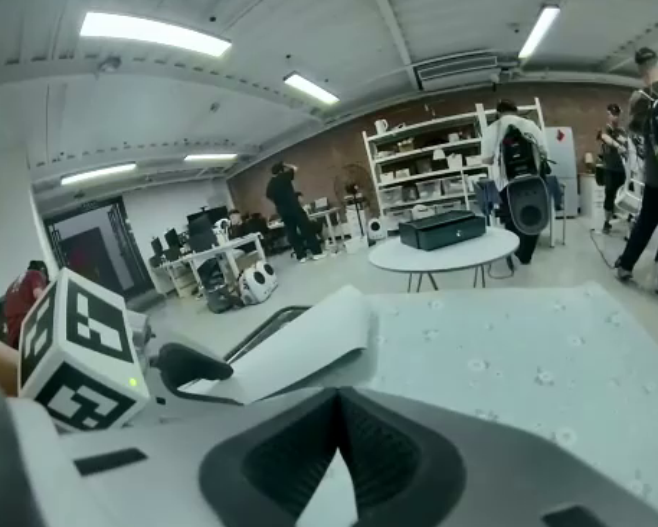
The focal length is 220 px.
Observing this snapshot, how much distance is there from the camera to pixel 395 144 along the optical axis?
380.6 cm

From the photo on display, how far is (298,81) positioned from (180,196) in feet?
14.576

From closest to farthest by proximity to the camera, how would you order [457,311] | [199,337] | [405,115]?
[457,311], [199,337], [405,115]

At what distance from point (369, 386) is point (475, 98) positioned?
4860 mm

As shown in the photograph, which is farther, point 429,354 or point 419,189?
point 419,189

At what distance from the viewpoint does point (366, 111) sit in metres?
3.915

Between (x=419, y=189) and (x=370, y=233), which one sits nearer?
(x=419, y=189)

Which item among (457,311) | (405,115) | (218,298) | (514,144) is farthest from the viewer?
(405,115)

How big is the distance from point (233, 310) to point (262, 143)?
4.555m

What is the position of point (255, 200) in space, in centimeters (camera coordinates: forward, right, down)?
(602.6, -210.8, -181.3)

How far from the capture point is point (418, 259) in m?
0.590

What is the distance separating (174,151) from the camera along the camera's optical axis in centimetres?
345.3

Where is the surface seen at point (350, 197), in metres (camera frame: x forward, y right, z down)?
(4.379, 0.437, -1.351)

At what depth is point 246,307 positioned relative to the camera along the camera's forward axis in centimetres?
250.1

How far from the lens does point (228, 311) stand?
2518 millimetres

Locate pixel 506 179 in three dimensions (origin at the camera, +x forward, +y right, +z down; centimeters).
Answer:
(142.7, 144.0, -72.1)

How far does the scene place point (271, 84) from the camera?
272.9 cm

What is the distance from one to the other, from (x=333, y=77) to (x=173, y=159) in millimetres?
3667

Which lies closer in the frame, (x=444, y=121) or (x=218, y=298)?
(x=218, y=298)

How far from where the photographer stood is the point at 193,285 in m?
4.003

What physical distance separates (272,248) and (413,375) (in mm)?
5704

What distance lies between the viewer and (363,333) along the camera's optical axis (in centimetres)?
31.3

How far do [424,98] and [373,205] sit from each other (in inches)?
91.68
